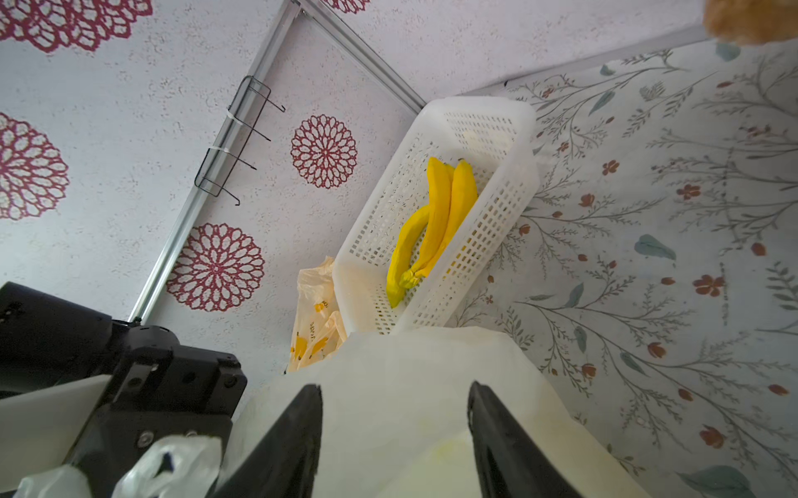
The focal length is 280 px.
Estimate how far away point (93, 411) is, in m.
0.149
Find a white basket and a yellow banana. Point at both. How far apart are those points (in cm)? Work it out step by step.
White basket: at (475, 128), depth ≈ 41.1 cm
Yellow banana: at (414, 225), depth ≈ 51.4 cm
Difference across the image ≈ 15.2 cm
Depth difference = 51.4 - 41.1 = 10.3 cm
Straight-line distance = sqrt(difference across the image^2 + depth difference^2) = sqrt(15.2^2 + 10.3^2) = 18.4 cm
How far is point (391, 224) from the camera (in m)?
0.555
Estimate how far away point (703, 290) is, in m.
0.218
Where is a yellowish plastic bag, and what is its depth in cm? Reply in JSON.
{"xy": [320, 334], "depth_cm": 53.0}
